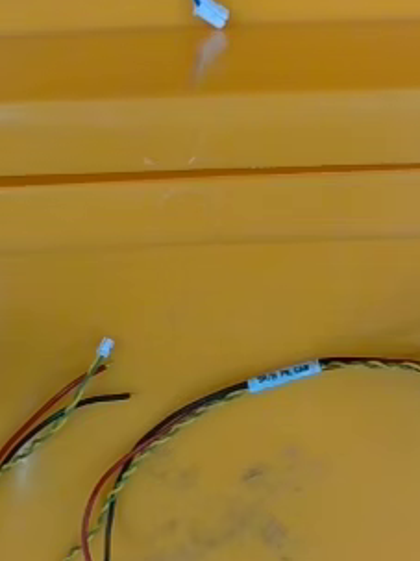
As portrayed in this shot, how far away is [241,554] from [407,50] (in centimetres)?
19.2

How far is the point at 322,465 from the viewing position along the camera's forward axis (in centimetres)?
25.6

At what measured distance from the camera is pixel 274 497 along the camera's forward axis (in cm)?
26.3

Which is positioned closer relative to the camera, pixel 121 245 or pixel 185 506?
pixel 121 245

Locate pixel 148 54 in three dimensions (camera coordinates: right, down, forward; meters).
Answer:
(-0.015, -0.054, 0.172)

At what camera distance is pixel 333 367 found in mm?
237

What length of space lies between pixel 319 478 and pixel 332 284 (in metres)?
0.076

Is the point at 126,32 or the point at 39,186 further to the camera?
the point at 126,32

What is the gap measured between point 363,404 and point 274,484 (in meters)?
0.044

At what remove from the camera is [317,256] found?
8.73 inches

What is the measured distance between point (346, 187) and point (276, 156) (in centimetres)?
1.6

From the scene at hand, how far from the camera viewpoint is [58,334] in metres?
0.235

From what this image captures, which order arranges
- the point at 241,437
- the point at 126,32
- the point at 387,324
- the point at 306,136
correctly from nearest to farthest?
1. the point at 306,136
2. the point at 126,32
3. the point at 387,324
4. the point at 241,437

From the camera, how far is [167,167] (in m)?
0.144

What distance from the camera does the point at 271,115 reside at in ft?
0.457

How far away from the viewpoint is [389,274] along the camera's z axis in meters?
0.224

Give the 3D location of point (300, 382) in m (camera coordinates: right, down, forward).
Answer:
(0.030, 0.033, 0.241)

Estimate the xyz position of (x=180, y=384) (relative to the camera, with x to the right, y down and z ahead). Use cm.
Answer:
(-1.0, 3.4, 24.3)

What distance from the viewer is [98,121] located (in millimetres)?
140

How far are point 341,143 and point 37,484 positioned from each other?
179 millimetres

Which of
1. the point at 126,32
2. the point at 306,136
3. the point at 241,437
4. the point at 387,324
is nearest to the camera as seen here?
the point at 306,136

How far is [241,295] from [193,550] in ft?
0.353

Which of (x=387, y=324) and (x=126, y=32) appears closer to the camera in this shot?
(x=126, y=32)
